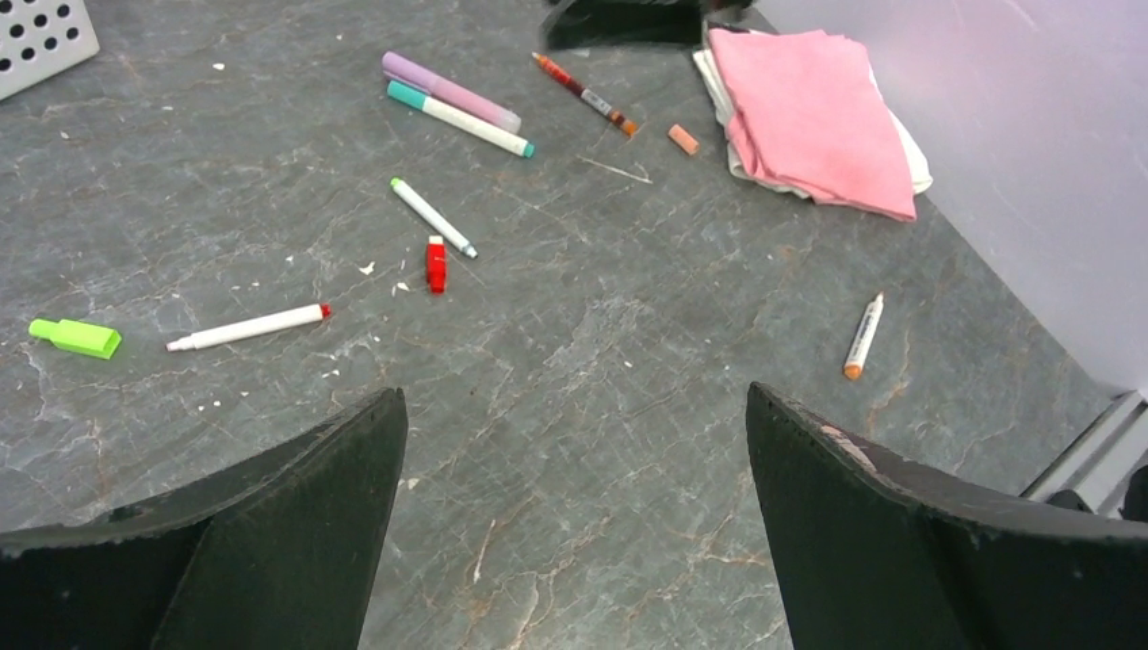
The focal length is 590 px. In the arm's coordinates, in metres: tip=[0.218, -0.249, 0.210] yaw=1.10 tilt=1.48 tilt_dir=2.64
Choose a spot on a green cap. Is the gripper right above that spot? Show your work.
Green cap: pixel (77, 337)
Spot straight below the gripper: (457, 565)
Error right in the picture: about -0.203 m
Error up in the picture: about 0.093 m
Picture right, in the arm's axes = (cos(yaw), sin(yaw)) = (cos(1.10), sin(1.10)) = (0.454, 0.891)
Picture up, in the arm's axes = (-sin(yaw), cos(yaw)) = (-0.891, 0.454)
Move = error right * picture right + error up * picture up = -0.203 * (0.454, 0.891) + 0.093 * (-0.891, 0.454) = (-0.175, -0.139) m
Target = tip + move = (0.218, -0.249) + (-0.175, -0.139) = (0.043, -0.388) m
Distance to move = sqrt((-0.175)^2 + (-0.139)^2) = 0.223 m
Lined up (within 0.02 m)? 0.223 >= 0.02, so no
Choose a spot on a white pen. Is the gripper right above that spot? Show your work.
White pen: pixel (408, 195)
Spot straight below the gripper: (457, 565)
Error right in the picture: about -0.064 m
Error up in the picture: about 0.238 m
Picture right, in the arm's axes = (cos(yaw), sin(yaw)) = (cos(1.10), sin(1.10)) = (0.454, 0.891)
Picture up, in the arm's axes = (-sin(yaw), cos(yaw)) = (-0.891, 0.454)
Move = error right * picture right + error up * picture up = -0.064 * (0.454, 0.891) + 0.238 * (-0.891, 0.454) = (-0.241, 0.051) m
Target = tip + move = (0.218, -0.249) + (-0.241, 0.051) = (-0.023, -0.198) m
Distance to move = sqrt((-0.241)^2 + 0.051^2) = 0.246 m
Lined up (within 0.02 m)? 0.246 >= 0.02, so no
